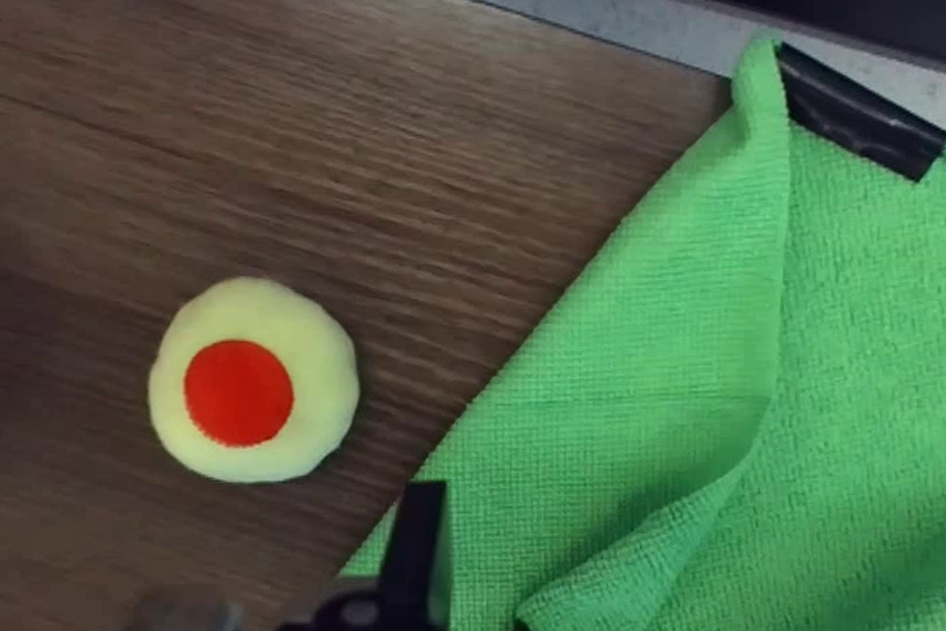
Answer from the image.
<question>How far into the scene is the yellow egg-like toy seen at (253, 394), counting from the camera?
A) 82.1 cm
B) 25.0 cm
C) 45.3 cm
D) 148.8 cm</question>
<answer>B</answer>
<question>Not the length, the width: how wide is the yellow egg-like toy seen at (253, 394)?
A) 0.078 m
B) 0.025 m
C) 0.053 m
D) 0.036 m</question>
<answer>C</answer>
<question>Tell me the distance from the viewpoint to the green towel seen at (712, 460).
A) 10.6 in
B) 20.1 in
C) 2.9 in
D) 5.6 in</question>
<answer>A</answer>
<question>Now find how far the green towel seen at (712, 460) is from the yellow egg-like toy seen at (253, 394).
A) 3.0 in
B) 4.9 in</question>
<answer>B</answer>
